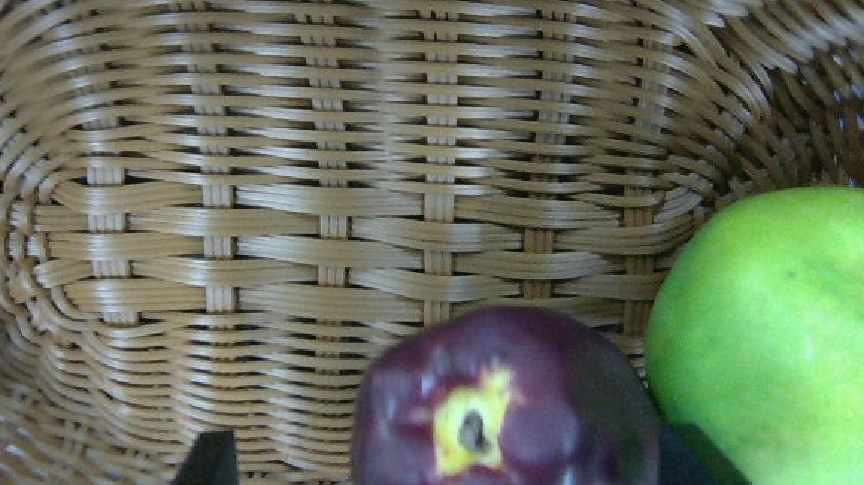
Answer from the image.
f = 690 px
Q: Would pushing the green apple at pixel (755, 342) to the right, as seen from the camera, move it toward the maroon apple at pixel (506, 424)?
A: no
Q: To keep the green apple at pixel (755, 342) in the shot while discarding one half, left or right, which half goes?
A: left
Q: Cropping slivers off the image's upper edge, which object is lost sooner, the green apple at pixel (755, 342) or the maroon apple at pixel (506, 424)?
A: the green apple
